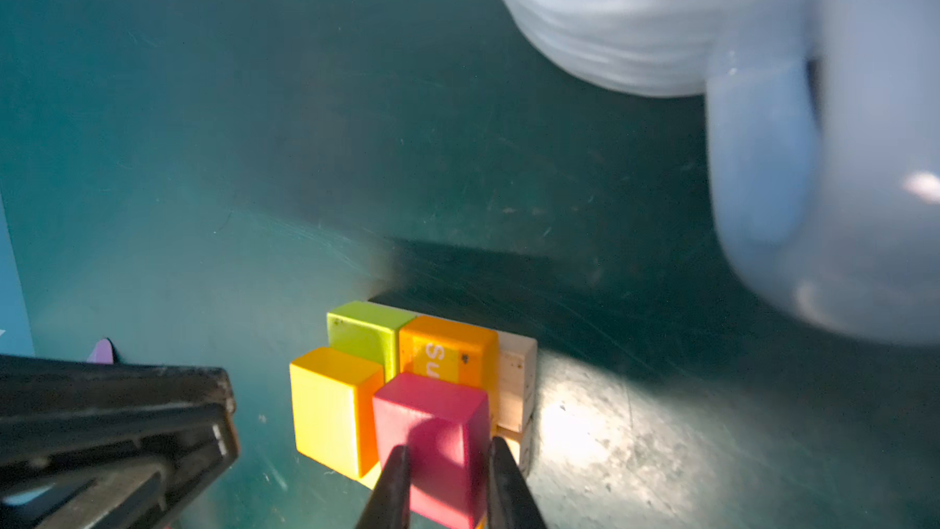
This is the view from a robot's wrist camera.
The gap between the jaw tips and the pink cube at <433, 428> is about 14 millimeters.
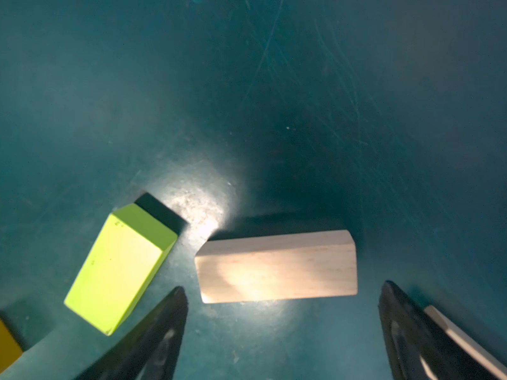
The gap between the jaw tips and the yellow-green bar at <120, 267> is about 79 millimeters.
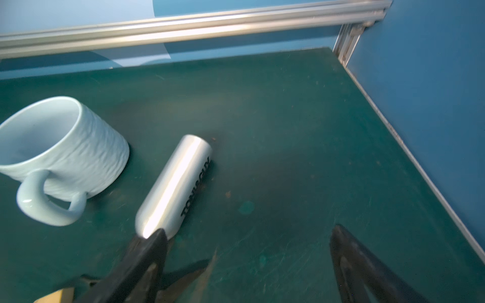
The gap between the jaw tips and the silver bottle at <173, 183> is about 120 millimeters.
